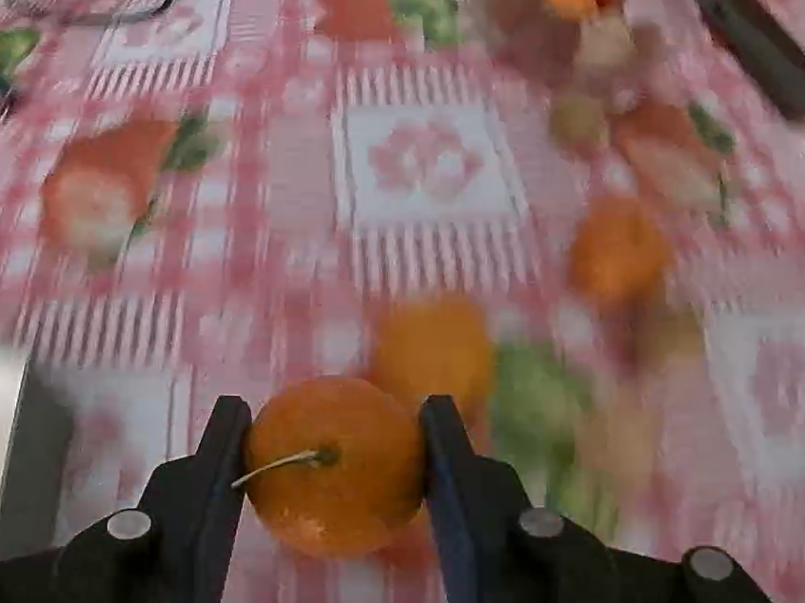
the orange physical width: 3.1 cm.
